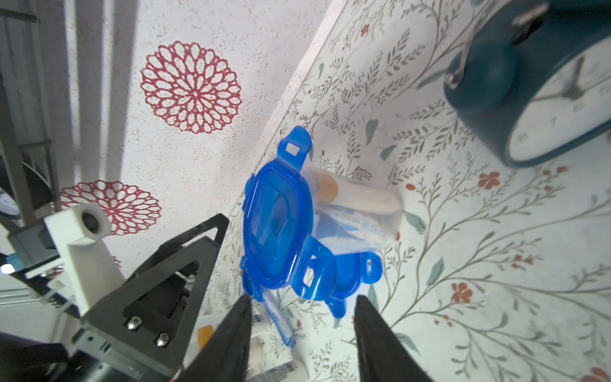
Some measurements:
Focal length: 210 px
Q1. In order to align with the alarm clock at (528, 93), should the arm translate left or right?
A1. Right

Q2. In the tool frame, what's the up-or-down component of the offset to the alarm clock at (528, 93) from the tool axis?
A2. Up by 8.0 centimetres

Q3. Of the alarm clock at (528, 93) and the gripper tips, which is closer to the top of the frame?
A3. The alarm clock at (528, 93)

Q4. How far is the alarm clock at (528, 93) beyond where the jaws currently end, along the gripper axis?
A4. 5.2 centimetres

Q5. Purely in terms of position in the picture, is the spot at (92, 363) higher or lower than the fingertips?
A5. Lower

